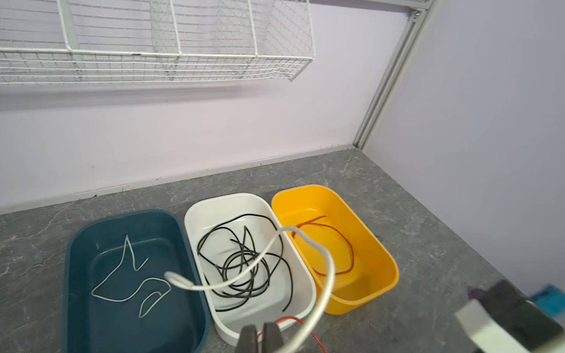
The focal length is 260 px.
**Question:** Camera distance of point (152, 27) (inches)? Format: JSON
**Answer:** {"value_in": 16.5}

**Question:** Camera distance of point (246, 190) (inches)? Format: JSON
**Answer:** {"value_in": 24.4}

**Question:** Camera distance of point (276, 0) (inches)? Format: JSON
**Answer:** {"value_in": 20.4}

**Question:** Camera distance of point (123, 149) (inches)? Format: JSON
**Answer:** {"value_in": 20.3}

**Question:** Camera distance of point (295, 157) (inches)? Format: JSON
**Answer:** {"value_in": 31.0}

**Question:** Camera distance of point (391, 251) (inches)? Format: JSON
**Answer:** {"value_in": 23.0}

